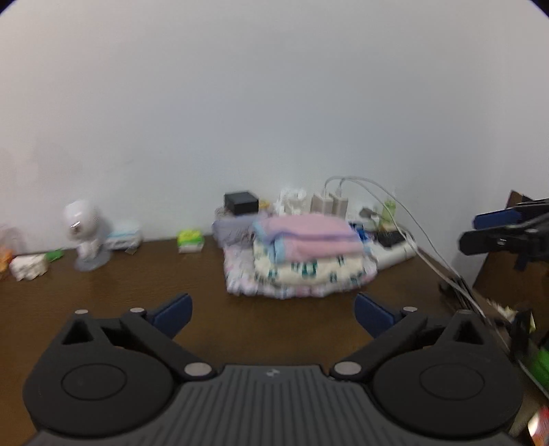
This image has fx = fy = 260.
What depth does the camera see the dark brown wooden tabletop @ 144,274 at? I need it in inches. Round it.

About 15 in.

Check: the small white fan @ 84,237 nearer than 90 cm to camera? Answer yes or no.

Yes.

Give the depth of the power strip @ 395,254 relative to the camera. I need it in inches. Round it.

About 18 in.

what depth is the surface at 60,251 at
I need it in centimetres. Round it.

About 41 cm.

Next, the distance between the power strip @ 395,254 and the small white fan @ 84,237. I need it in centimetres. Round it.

About 58 cm.

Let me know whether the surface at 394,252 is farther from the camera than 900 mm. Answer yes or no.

No.

